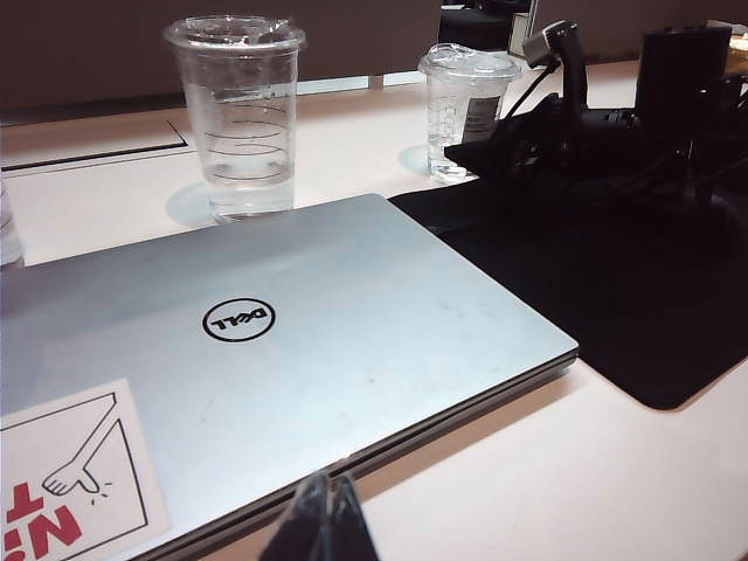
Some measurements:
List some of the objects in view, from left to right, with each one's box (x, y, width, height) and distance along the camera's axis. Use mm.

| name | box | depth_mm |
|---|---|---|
| silver laptop | [1, 195, 576, 364] | 286 |
| clear plastic cup | [164, 15, 141, 207] | 355 |
| black desk mat | [392, 180, 356, 229] | 380 |
| clear plastic cup | [418, 43, 101, 139] | 492 |

